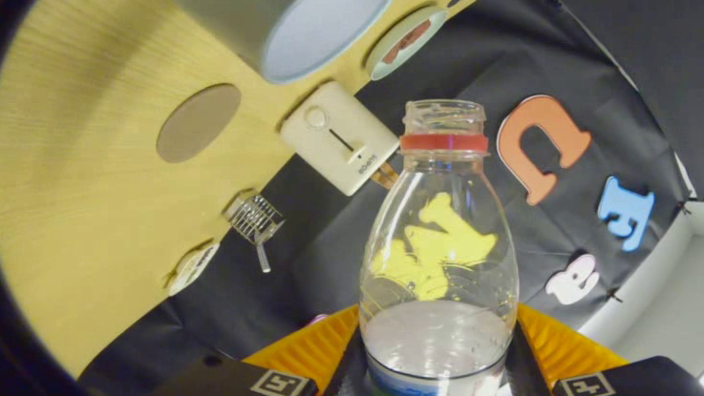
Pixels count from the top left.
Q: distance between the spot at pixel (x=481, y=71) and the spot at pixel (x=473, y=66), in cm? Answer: 3.0 centimetres.
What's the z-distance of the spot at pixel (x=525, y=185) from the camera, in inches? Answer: 33.5 inches.
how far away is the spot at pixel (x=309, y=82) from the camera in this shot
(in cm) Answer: 43.0 centimetres.
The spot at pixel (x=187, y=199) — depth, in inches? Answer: 16.3 inches.
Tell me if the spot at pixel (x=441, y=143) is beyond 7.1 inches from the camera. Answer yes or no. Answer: No.
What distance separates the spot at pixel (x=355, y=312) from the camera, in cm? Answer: 13.0 centimetres.
